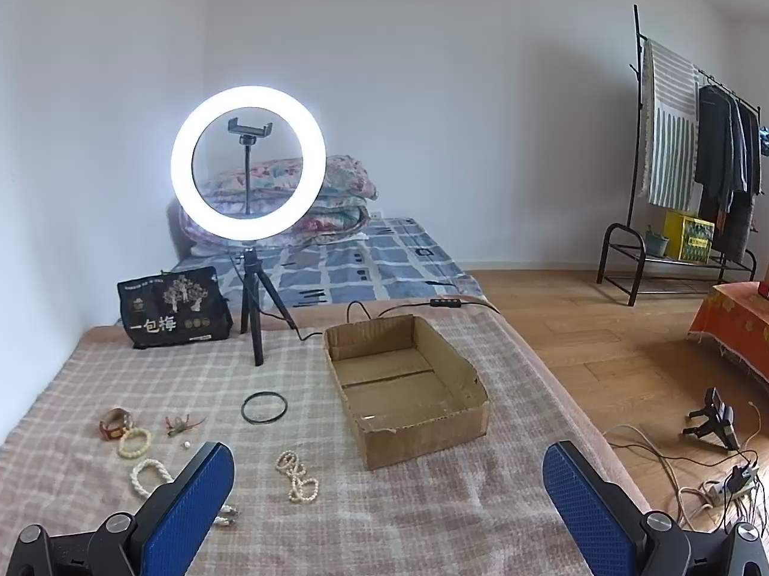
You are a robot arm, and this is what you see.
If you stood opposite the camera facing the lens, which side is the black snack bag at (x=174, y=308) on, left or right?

Right

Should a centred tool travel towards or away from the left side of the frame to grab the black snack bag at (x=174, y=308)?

Towards

